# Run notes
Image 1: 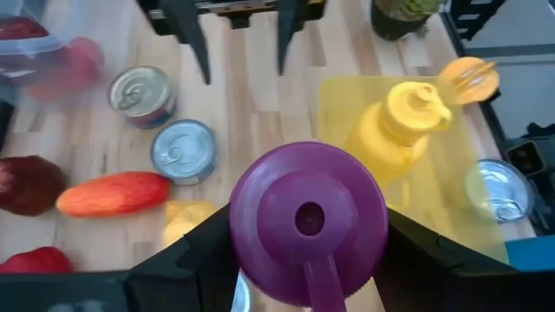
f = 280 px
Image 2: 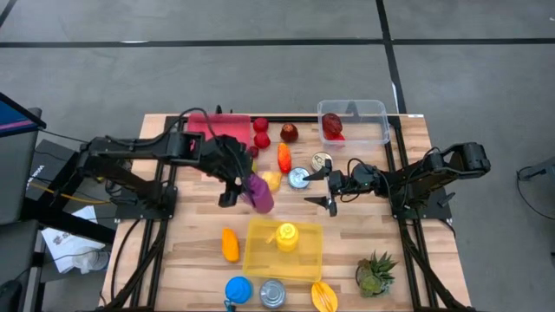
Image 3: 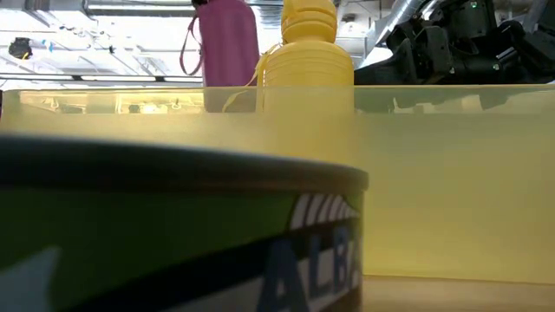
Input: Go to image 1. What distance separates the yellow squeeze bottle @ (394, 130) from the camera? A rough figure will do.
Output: 232mm.
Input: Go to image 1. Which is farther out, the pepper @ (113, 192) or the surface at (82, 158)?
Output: The surface at (82, 158).
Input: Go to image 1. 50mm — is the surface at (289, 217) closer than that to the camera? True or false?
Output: False.
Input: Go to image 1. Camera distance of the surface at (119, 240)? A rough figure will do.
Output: 354mm.
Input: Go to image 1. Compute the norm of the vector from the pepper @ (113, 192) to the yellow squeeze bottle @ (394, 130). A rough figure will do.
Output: 309mm.
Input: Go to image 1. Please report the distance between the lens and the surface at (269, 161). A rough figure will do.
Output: 84mm.
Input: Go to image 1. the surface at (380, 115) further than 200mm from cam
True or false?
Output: True.
